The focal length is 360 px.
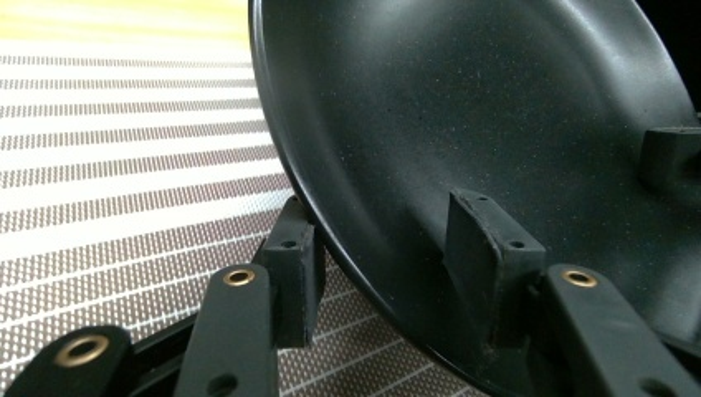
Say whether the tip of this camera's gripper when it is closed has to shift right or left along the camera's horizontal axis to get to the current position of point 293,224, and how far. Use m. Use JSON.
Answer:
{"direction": "left", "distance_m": 0.023}

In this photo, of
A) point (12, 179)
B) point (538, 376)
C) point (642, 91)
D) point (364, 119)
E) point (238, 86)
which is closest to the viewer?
point (538, 376)

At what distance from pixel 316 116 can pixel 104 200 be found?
101 millimetres

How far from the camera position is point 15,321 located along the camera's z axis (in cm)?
10.9

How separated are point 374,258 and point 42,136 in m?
0.16

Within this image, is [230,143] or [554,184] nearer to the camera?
[554,184]

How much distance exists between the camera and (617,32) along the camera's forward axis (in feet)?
0.62

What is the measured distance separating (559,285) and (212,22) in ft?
0.96

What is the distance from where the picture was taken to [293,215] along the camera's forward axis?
8.7 cm

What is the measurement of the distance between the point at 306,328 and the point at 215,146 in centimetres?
13.2

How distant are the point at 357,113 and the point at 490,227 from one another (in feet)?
0.19

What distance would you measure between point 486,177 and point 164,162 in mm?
142

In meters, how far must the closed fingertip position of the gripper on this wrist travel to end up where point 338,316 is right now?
0.04

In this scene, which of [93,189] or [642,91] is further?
[642,91]

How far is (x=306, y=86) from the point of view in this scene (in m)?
0.10

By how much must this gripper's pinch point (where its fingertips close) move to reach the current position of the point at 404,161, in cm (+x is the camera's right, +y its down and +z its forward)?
(0.8, -2.0, 0.7)

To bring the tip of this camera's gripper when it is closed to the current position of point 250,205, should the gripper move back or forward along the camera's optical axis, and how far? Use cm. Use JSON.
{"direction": "forward", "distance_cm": 4.7}

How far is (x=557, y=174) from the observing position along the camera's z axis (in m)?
0.16

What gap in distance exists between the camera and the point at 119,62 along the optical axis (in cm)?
20.9

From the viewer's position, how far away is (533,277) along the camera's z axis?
70mm

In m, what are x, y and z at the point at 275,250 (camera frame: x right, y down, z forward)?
(-0.015, 0.010, 0.072)

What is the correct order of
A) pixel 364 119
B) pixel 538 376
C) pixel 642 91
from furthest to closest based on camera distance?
pixel 642 91 → pixel 364 119 → pixel 538 376

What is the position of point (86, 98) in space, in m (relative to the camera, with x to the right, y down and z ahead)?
(-0.135, -0.052, 0.181)

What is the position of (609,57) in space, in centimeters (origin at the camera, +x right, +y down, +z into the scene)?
(13.4, -7.5, 18.6)

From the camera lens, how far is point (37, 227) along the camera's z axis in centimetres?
13.0

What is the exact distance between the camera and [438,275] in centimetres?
9.6

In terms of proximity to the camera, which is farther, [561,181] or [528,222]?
[561,181]
